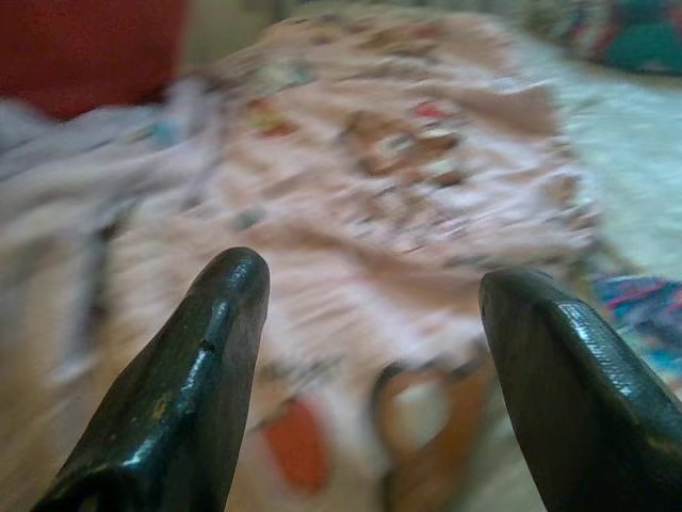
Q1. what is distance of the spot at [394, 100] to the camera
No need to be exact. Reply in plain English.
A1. The camera is separated from the spot at [394, 100] by 30 inches.

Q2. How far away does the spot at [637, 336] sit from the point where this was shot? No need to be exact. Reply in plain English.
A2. In this image, the depth of the spot at [637, 336] is roughly 16 inches.

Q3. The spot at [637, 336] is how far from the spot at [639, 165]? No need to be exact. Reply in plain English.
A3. The spot at [639, 165] and the spot at [637, 336] sit about 16 inches from each other.

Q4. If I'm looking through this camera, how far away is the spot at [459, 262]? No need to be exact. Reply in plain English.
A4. The spot at [459, 262] appears at a camera distance of 17 inches.

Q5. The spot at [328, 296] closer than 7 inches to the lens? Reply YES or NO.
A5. NO

